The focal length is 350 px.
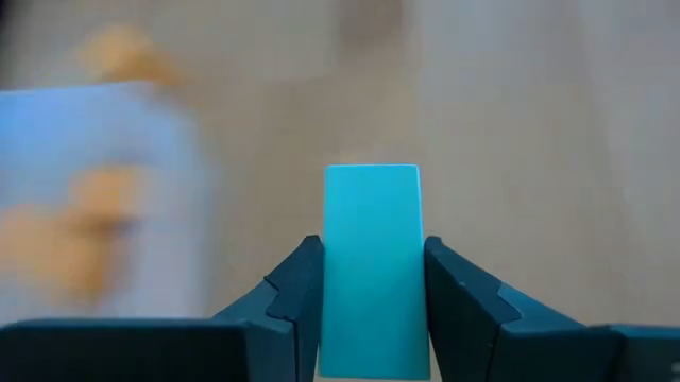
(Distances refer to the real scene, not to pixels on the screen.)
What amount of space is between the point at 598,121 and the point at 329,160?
0.141 metres

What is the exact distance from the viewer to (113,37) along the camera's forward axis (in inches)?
9.76

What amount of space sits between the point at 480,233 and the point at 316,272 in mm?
113

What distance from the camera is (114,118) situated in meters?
0.200

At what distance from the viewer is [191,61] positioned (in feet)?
0.756

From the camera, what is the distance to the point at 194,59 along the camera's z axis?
0.230 metres

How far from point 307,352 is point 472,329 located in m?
0.035

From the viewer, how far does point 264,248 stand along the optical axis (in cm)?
18.3

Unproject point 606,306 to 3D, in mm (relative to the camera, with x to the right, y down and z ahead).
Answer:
(116, 49, 149)

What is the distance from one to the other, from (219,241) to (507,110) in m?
0.172

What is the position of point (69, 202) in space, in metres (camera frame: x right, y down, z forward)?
(-0.167, 0.004, 0.208)

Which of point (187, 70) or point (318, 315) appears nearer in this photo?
point (318, 315)

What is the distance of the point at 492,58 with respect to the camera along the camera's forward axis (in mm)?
196

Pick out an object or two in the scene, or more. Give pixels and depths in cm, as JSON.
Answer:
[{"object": "mint green block", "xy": [372, 266], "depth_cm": 9.4}]

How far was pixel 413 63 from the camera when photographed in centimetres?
20.4

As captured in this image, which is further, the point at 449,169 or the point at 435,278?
the point at 449,169

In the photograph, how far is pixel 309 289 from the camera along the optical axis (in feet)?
0.238
